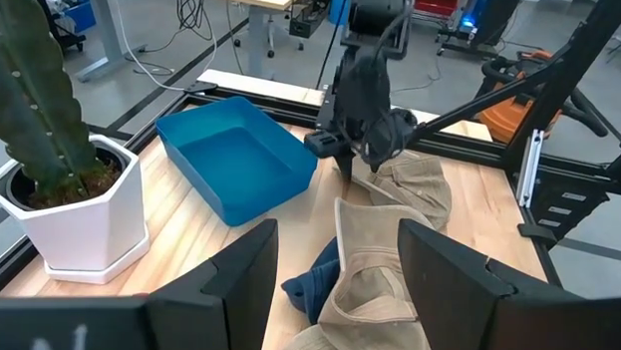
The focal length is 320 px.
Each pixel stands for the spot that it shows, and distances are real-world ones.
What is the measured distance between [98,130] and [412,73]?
9.155 ft

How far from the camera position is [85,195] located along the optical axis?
356 mm

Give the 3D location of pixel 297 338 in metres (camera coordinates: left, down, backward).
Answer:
(0.014, 0.178, -0.348)

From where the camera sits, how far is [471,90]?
3.142 meters

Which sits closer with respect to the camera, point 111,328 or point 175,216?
point 111,328

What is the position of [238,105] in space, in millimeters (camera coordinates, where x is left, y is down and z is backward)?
(150, -146, -676)

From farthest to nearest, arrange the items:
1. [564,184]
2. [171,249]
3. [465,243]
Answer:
[564,184], [465,243], [171,249]

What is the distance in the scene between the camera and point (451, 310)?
0.242 feet

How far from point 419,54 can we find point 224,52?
216.9cm

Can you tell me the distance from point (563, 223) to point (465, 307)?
0.883 metres

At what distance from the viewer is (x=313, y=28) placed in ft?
7.042

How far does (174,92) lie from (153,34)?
1169 millimetres

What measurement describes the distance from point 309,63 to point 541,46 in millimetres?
2800

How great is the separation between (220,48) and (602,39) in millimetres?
3061

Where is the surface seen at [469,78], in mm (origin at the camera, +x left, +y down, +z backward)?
(-1670, -1012, -3370)

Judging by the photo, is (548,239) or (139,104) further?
(139,104)

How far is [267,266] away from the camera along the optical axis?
0.290 feet

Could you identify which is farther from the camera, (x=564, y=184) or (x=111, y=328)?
(x=564, y=184)

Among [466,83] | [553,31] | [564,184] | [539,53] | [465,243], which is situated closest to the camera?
[465,243]

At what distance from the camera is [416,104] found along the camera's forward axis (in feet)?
9.171

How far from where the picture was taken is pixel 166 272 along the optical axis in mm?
433

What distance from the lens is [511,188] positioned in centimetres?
65.9

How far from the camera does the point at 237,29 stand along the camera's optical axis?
339.1 centimetres
